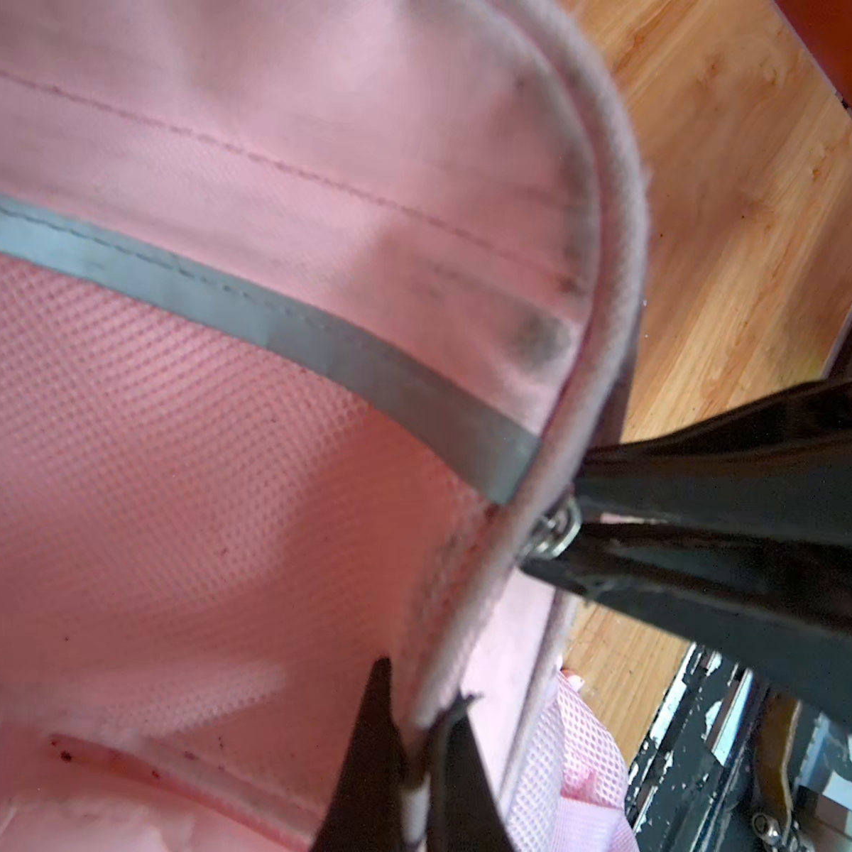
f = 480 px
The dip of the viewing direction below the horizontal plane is 69°.
